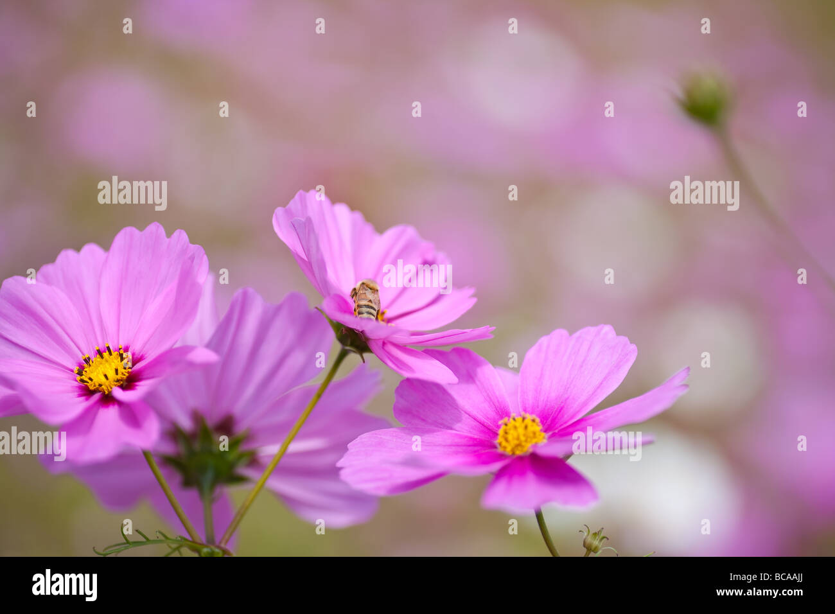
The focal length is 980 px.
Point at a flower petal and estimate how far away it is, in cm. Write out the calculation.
Location: (150, 289)
Opposite edges: (135, 358), (162, 227)
Span in the image = √((162 − 135)² + (358 − 227)²) = 134 px
True span ≈ 3.0 cm
Distance from the camera = focal length × true span ÷ span in the image = 980 × 3.0 ÷ 134 = 21.9 cm
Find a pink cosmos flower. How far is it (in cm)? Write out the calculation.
Location: (507, 421)
Opposite edges: (342, 471), (687, 368)
Span in the image = √((687 − 342)² + (471 − 368)²) = 360 px
True span ≈ 8.2 cm
Distance from the camera = focal length × true span ÷ span in the image = 980 × 8.2 ÷ 360 = 22.3 cm
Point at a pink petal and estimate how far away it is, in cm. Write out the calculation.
Location: (415, 457)
Opposite edges: (338, 464), (509, 457)
Span in the image = √((509 − 338)² + (464 − 457)²) = 171 px
True span ≈ 3.6 cm
Distance from the camera = focal length × true span ÷ span in the image = 980 × 3.6 ÷ 171 = 20.6 cm
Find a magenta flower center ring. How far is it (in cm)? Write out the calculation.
Location: (105, 369)
Opposite edges: (77, 380), (132, 359)
Span in the image = √((132 − 77)² + (380 − 359)²) = 59 px
True span ≈ 1.3 cm
Distance from the camera = focal length × true span ÷ span in the image = 980 × 1.3 ÷ 59 = 21.6 cm
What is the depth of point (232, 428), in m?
0.257
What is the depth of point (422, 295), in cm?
25.3
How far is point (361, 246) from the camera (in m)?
0.262
